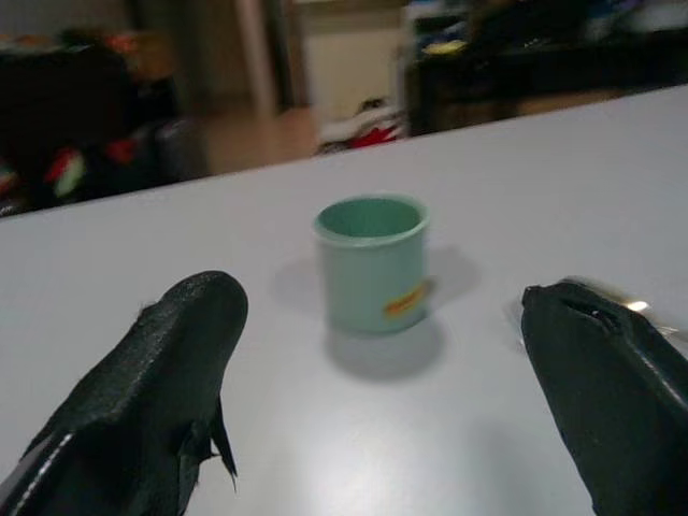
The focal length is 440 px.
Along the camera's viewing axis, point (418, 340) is 287 mm out.
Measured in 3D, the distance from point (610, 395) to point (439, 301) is 251 mm.
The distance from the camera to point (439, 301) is 321 mm.
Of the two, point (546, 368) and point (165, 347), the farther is point (546, 368).
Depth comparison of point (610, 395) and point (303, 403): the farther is point (303, 403).
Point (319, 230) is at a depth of 291 mm.
